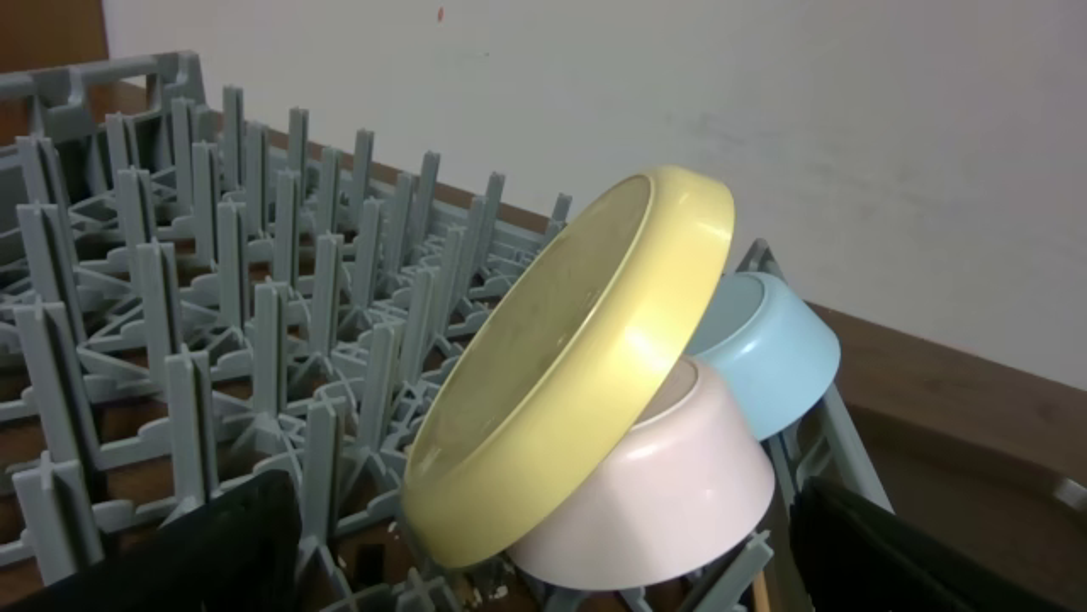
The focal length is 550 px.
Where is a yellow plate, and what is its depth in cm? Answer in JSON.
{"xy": [580, 342], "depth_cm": 14.8}
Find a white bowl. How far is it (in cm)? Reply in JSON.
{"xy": [670, 502], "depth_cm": 18.7}
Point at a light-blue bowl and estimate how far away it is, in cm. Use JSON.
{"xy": [768, 342], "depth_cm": 26.9}
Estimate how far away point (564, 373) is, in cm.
14.7
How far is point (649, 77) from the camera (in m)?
0.535
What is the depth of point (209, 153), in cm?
32.8
